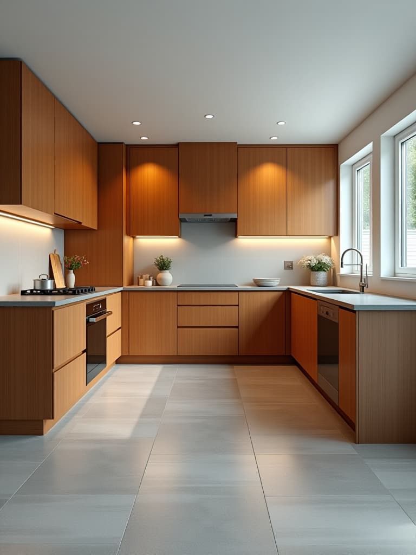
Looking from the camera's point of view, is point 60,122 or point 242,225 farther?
point 242,225

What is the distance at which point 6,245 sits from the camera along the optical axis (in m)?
3.46

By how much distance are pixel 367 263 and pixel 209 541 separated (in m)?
3.51

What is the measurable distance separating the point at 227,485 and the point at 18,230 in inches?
104

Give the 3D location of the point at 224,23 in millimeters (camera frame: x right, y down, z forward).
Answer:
(94, -1438, 2520)

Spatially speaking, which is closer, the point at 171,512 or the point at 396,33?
the point at 171,512

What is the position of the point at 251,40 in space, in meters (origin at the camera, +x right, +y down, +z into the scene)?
(0.27, -1.44, 2.71)

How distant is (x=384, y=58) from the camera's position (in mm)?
2906

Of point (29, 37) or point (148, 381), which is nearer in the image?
point (29, 37)

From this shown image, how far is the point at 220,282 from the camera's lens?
5.42 metres

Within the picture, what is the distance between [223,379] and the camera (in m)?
4.14

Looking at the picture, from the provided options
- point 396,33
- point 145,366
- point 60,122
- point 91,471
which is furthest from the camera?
point 145,366

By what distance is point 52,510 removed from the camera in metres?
1.85

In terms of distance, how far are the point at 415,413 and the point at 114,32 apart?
2.85 m

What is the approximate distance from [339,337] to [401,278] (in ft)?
2.64

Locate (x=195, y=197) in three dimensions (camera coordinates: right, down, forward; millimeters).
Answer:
(-136, -893, 4969)

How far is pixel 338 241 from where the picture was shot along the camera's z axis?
5035 millimetres

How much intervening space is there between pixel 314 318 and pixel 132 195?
2.52 m

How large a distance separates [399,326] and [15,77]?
9.48ft

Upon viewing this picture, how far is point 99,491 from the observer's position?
2014mm

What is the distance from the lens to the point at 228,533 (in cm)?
169

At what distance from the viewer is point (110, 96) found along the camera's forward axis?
3.58m

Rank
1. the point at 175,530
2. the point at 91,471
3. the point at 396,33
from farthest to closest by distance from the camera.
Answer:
the point at 396,33 > the point at 91,471 > the point at 175,530
